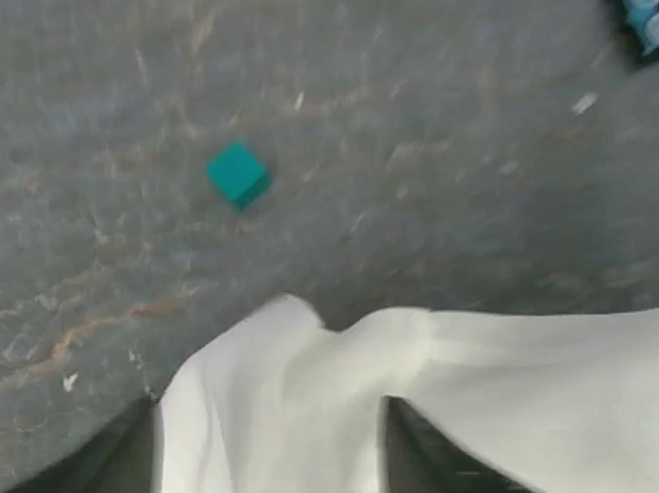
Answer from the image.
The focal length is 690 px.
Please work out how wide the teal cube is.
0.030m
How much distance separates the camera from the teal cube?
0.364m
